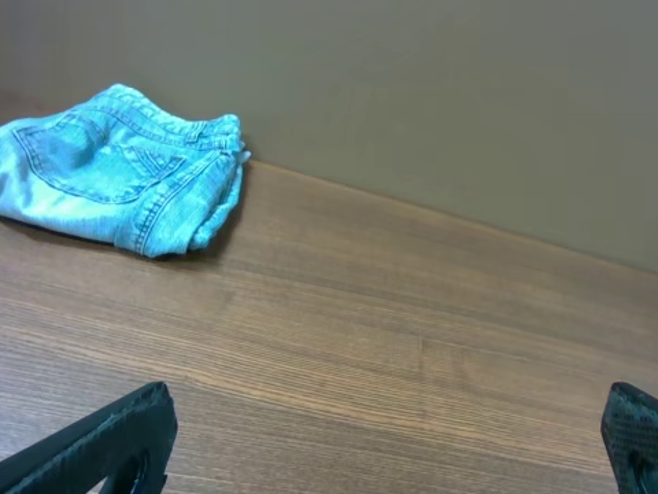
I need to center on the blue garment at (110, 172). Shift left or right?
Left for the blue garment at (110, 172).
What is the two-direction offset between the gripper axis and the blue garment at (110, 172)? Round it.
It's 0.27 m left and 0.05 m down in the gripper's frame.
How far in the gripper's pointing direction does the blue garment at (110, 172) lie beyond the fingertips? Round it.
Close to 0.34 m.
